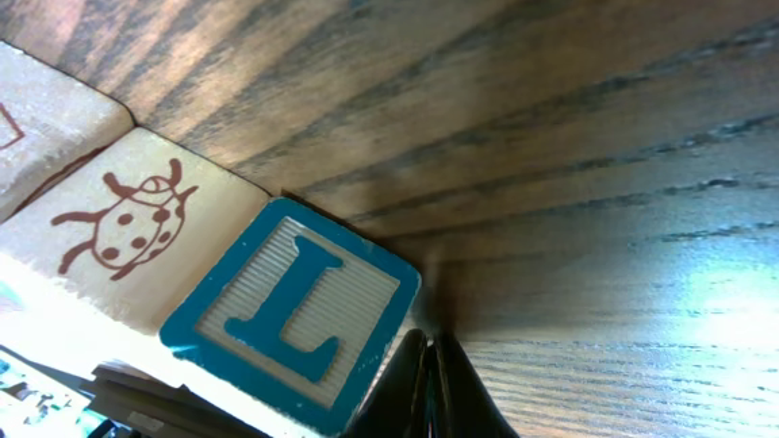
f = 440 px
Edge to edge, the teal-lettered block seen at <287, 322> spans 32 mm.
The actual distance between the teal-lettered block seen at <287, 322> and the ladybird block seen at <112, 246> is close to 33 mm.
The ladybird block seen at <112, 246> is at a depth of 75 mm.
